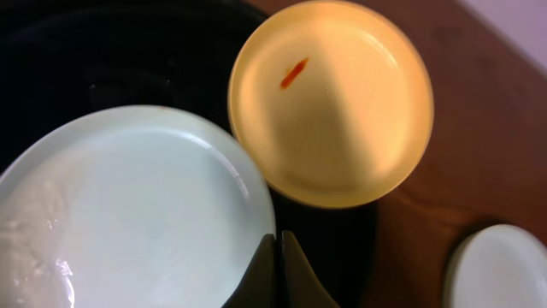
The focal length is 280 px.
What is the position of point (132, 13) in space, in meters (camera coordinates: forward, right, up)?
(0.239, -0.120, 0.121)

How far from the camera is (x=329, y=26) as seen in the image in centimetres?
27.7

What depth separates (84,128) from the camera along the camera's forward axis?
20.1cm

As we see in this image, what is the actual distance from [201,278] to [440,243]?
0.262 metres

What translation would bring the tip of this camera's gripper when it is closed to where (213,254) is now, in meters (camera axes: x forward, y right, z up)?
(0.122, -0.045, -0.045)

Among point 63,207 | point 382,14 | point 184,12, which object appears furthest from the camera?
point 382,14

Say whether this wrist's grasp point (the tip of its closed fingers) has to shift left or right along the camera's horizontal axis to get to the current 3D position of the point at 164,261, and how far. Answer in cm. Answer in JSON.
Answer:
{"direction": "left", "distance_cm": 8.0}

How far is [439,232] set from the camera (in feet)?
1.019

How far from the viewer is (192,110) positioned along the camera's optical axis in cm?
24.1

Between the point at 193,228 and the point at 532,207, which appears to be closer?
the point at 193,228

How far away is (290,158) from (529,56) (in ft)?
1.548

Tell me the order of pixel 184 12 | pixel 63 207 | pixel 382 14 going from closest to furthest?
pixel 63 207, pixel 184 12, pixel 382 14

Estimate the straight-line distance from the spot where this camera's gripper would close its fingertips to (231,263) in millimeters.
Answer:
136

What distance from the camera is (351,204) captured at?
253 millimetres

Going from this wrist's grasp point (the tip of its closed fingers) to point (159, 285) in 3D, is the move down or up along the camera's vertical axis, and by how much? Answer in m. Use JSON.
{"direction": "down", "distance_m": 0.062}

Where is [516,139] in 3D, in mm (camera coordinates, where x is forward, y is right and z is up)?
(397, 355, 19)

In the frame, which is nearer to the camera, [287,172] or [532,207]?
[287,172]

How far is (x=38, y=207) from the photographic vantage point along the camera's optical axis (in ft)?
0.614

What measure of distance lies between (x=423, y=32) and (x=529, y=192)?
0.266 m

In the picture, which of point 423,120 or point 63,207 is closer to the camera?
point 63,207

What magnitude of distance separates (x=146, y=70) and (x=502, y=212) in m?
0.447

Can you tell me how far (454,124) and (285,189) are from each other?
262mm

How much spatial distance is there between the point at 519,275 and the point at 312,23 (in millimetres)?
385

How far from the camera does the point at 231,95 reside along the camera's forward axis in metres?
0.236

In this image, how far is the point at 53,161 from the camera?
0.194 meters

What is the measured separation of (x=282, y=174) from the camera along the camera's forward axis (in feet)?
0.827

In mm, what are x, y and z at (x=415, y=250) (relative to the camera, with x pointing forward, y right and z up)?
(294, 155, -104)
